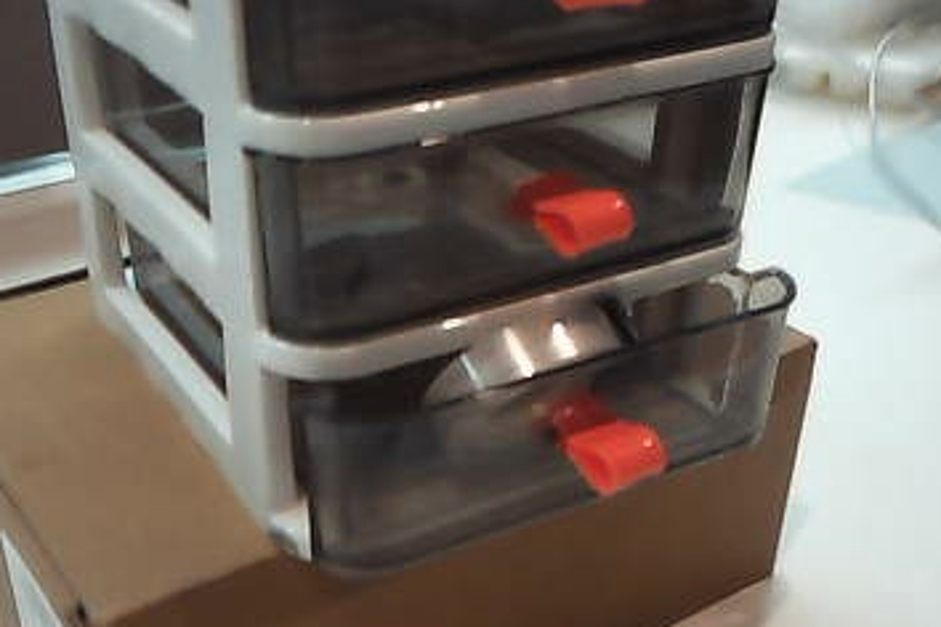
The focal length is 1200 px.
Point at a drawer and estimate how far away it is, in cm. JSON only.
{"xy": [423, 455], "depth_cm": 26.3}
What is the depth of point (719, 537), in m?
0.391
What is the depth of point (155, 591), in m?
0.271
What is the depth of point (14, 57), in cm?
66.7
